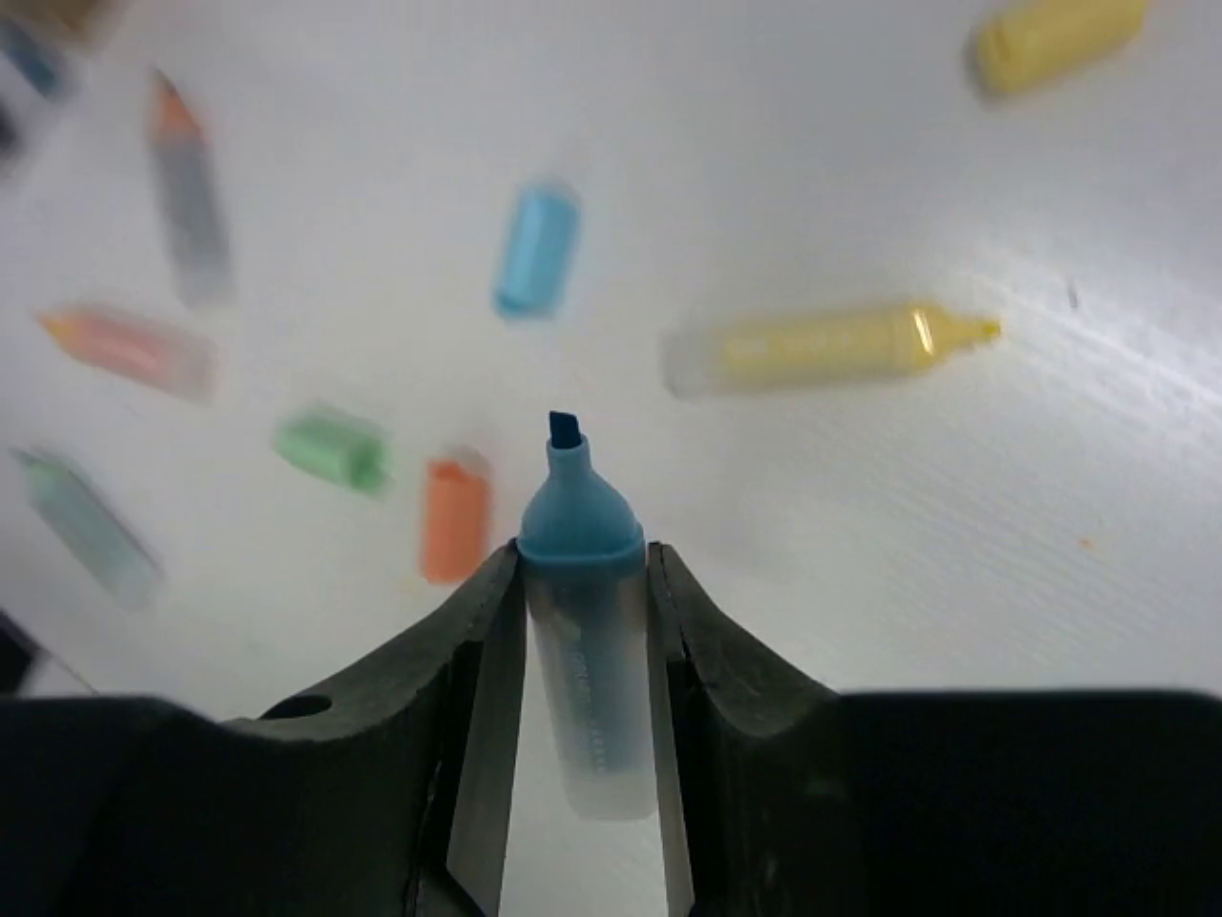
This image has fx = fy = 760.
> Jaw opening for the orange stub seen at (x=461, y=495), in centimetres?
I'd put it at 2.3 cm.
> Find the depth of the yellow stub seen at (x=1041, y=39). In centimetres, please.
The camera is 21.8 cm from the yellow stub seen at (x=1041, y=39).
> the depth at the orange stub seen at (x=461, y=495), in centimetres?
Depth: 27.9 cm.
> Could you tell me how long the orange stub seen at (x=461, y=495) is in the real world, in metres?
Approximately 0.045 m.
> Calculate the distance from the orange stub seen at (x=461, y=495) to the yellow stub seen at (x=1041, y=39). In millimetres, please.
I get 235 mm.
